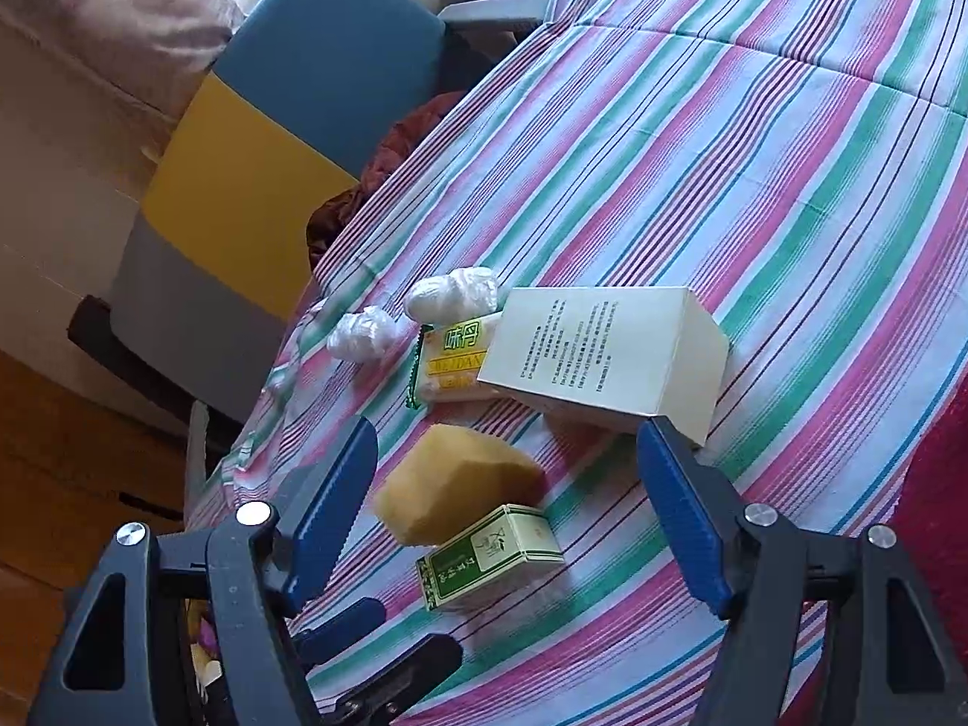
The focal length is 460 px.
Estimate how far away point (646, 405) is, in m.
0.144
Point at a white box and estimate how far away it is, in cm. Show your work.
Pixel: (604, 358)
Edges: (593, 410), (619, 287)
Apparent size = √((619 − 593)² + (410 − 287)²) = 126 px
True size ≈ 4.8 cm
Depth = focal length × true size ÷ apparent size = 460 × 4.8 ÷ 126 = 17.5 cm
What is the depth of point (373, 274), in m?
0.441
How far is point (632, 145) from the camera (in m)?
0.281
